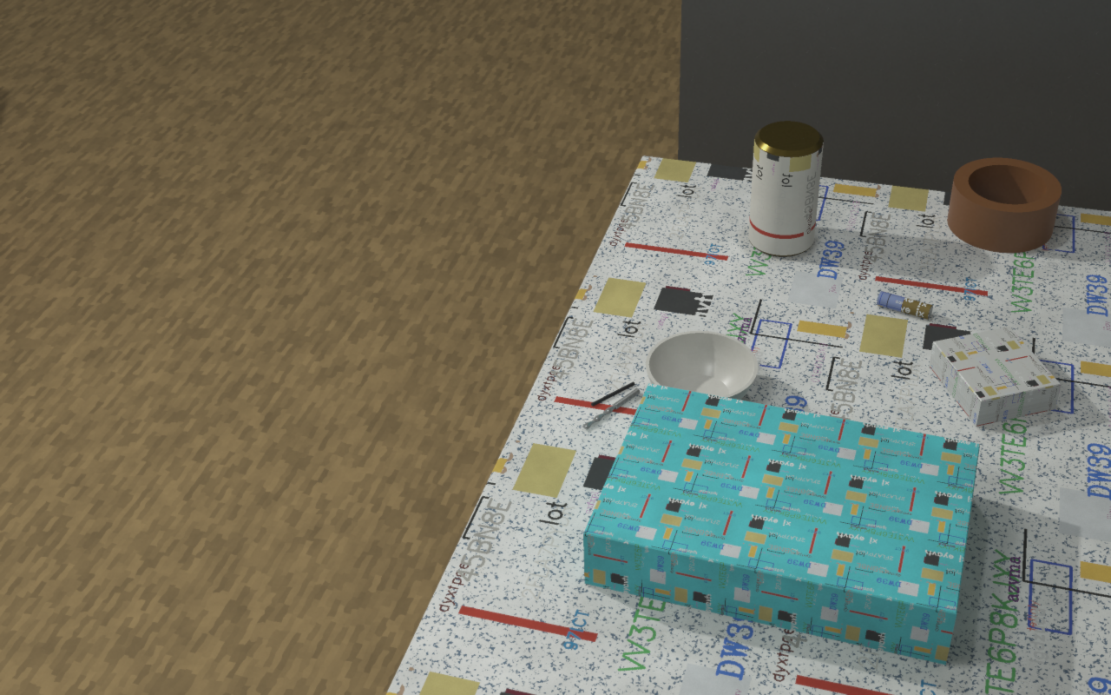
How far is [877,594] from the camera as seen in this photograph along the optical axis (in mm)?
971

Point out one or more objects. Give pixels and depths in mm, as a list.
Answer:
- can (785, 188): 1343 mm

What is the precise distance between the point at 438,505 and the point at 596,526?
1.448 m

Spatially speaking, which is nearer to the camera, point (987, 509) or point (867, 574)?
point (867, 574)

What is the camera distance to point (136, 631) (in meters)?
2.248

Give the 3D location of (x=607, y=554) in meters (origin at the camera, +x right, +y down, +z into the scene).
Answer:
(0.038, 0.154, 1.033)

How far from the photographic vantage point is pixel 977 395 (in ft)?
3.855

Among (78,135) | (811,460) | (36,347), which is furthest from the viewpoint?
(78,135)

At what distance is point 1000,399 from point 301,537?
4.921 feet

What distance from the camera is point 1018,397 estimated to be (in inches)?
46.41

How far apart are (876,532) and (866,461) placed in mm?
76

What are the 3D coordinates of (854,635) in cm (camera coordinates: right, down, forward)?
(21.5, 20.7, 100.1)

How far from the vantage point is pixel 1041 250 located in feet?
4.563

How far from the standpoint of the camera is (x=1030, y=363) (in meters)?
1.206

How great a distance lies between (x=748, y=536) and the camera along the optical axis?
101.9cm

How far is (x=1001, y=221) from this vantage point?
1.369m

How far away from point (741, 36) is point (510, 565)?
0.874 m

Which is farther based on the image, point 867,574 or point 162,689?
point 162,689
